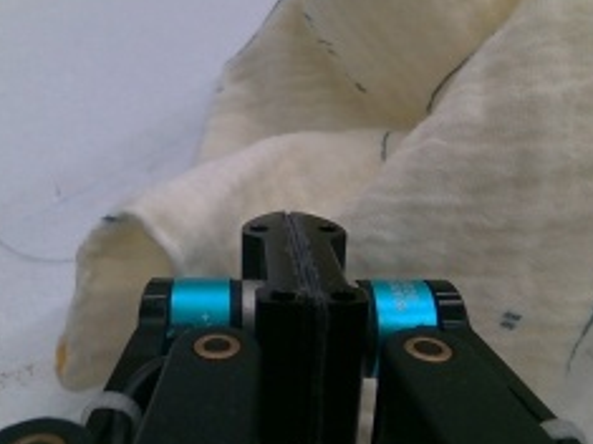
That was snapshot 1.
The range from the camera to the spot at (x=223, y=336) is 2.9in.
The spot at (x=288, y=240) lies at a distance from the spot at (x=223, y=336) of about 1.1in.
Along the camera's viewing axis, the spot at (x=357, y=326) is 3.1in out.
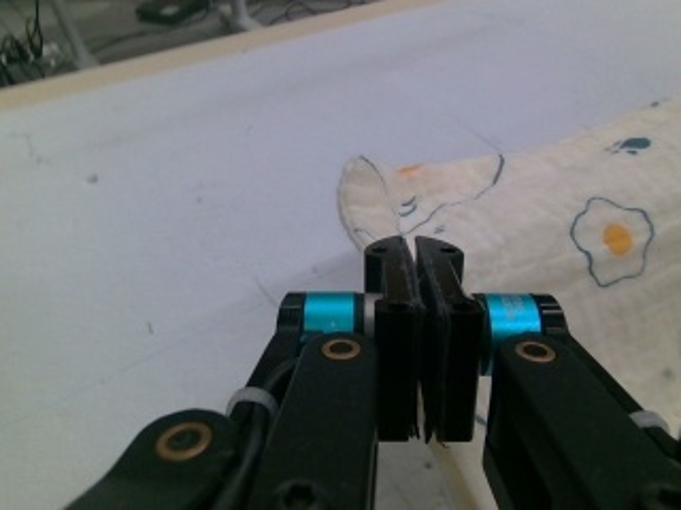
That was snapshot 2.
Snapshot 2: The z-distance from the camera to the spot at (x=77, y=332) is 6.8in.
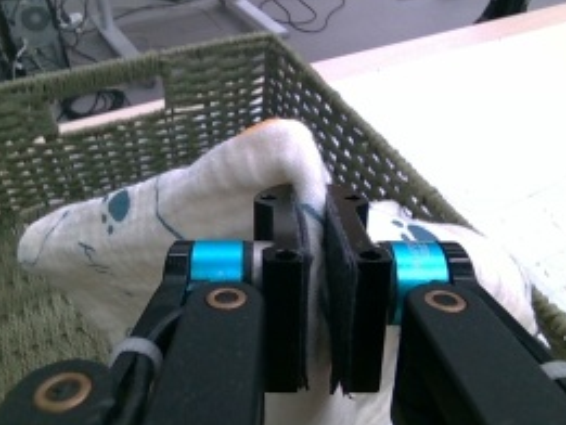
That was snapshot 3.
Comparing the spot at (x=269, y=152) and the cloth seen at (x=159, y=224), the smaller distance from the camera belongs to the spot at (x=269, y=152).
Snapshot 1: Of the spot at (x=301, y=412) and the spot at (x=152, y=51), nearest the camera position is the spot at (x=301, y=412).
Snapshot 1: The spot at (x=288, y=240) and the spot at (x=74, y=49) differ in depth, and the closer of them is the spot at (x=288, y=240).
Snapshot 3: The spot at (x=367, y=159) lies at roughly 11.4in from the camera.
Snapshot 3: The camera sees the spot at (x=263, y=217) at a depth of 4.0in.
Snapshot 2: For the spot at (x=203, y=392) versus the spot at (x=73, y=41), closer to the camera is the spot at (x=203, y=392).
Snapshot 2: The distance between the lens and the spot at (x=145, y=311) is 7.0in.
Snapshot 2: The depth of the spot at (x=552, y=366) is 2.6in.
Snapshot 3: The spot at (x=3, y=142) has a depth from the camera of 12.5in.
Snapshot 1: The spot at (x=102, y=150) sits 6.5in from the camera.
